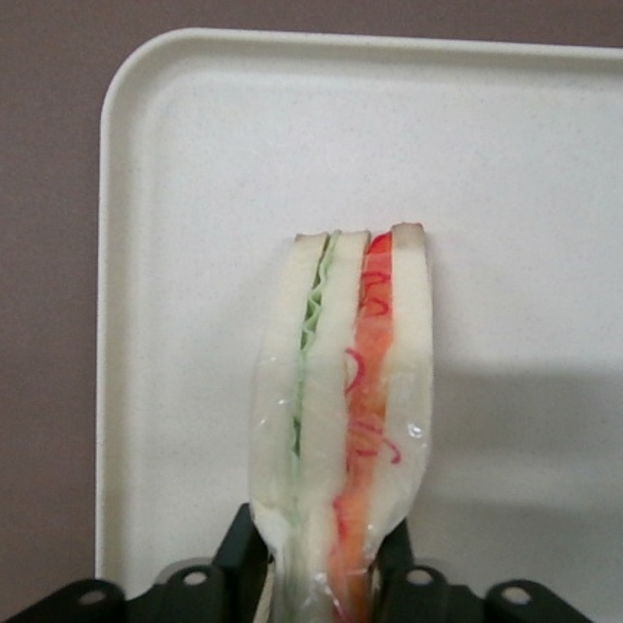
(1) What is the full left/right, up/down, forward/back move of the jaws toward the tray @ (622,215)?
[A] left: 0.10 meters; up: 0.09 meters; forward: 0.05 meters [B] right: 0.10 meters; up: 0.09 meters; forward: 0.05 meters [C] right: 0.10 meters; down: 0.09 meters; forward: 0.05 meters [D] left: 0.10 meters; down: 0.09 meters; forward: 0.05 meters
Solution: B
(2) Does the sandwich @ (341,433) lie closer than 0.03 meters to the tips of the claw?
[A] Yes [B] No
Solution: B
